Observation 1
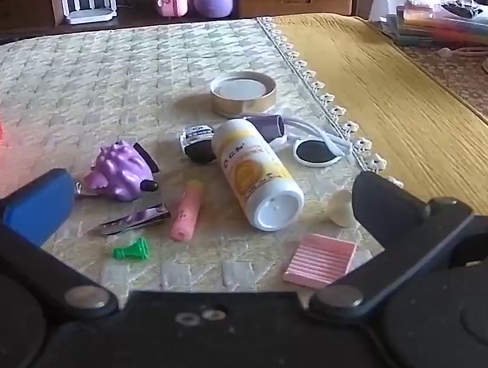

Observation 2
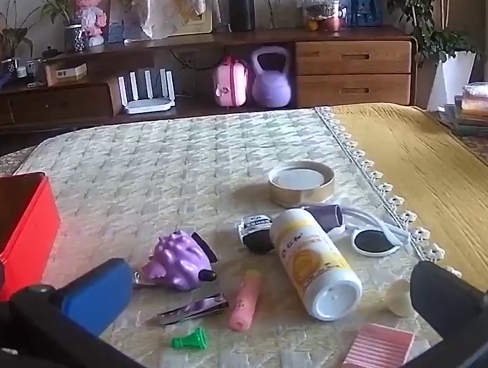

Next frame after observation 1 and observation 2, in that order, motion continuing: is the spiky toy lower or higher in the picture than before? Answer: lower
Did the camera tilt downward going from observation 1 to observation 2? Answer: no
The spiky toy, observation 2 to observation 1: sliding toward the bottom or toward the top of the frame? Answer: toward the top
